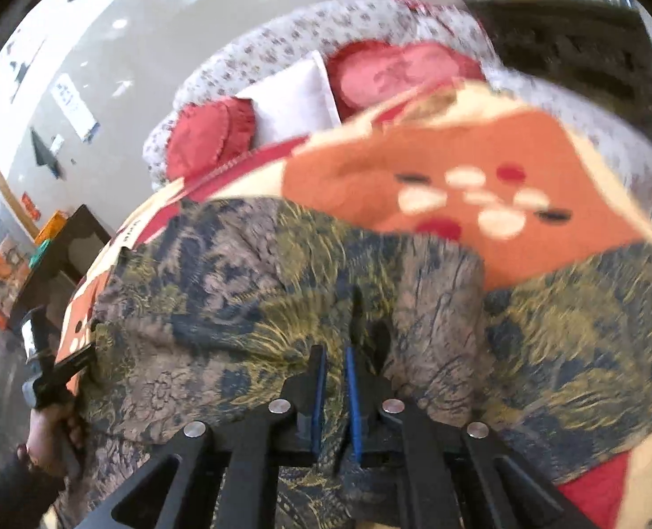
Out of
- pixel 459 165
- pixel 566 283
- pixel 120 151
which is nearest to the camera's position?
pixel 566 283

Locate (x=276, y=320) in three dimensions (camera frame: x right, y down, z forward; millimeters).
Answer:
(-33, 37, 177)

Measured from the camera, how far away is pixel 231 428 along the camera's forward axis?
64 mm

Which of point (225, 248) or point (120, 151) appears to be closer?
point (225, 248)

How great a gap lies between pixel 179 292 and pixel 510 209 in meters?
0.29

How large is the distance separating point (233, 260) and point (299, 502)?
0.18 m

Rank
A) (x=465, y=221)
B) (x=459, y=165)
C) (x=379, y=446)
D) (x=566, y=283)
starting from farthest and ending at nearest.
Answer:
(x=459, y=165)
(x=465, y=221)
(x=566, y=283)
(x=379, y=446)

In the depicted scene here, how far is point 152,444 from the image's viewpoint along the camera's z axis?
0.15 m

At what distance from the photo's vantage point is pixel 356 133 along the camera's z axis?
1.096ft

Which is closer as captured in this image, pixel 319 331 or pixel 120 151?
pixel 319 331

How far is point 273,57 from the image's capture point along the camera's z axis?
26.48 inches

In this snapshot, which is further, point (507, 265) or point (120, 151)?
point (120, 151)

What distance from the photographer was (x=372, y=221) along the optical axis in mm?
209

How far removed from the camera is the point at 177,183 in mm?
511

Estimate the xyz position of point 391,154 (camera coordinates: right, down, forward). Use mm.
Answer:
(63, -108, 248)

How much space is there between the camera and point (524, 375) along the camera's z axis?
0.387 feet

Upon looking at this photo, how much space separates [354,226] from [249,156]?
0.866 feet

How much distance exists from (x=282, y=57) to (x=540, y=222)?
0.86 metres

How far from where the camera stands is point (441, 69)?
515mm

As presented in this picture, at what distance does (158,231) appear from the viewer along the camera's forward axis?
0.34 m

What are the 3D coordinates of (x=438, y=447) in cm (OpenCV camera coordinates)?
(2.8, 4.5, 5.3)

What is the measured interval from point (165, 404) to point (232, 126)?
0.65m

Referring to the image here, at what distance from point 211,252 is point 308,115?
0.57 metres
